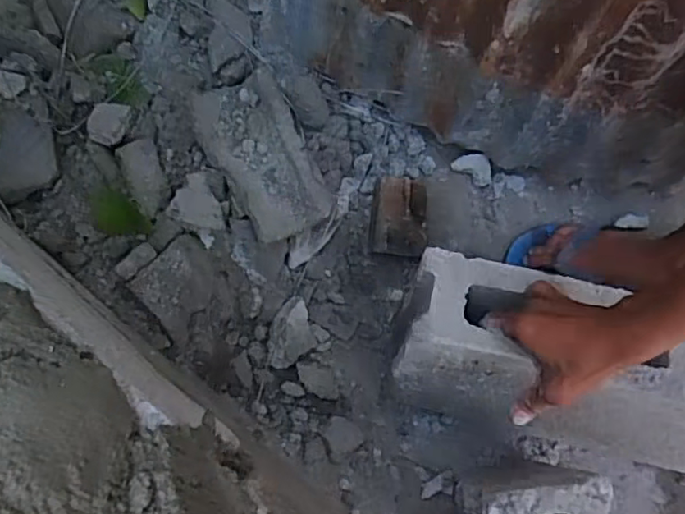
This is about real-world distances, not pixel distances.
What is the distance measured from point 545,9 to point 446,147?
0.247m

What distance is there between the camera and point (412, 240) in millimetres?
760

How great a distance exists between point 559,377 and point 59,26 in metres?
0.708

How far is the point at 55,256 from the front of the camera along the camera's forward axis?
675 millimetres

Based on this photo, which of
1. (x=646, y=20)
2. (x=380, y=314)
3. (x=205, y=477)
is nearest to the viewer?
(x=205, y=477)

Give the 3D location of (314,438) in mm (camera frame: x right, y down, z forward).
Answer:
(-33, 214, 712)

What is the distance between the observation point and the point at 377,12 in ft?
2.354

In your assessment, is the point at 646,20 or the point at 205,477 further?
the point at 646,20

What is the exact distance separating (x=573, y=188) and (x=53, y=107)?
2.228 ft

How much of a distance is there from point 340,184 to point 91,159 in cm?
30.5

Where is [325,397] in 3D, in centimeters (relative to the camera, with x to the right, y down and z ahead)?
(-2.1, 16.8, 72.5)

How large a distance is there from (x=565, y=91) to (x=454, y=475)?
0.455 meters

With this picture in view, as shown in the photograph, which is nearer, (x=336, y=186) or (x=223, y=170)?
(x=223, y=170)

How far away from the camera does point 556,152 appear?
0.763 metres

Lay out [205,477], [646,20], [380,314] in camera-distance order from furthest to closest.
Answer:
[380,314] > [646,20] > [205,477]

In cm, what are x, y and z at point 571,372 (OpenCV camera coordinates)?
(17.8, 9.0, 48.1)

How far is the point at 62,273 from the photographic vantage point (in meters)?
0.677

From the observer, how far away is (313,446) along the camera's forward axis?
27.93 inches

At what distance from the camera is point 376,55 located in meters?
0.755

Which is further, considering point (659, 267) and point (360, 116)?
point (360, 116)

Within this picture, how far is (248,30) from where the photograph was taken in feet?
2.694

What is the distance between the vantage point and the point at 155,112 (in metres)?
0.744

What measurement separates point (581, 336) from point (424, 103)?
39.9 centimetres
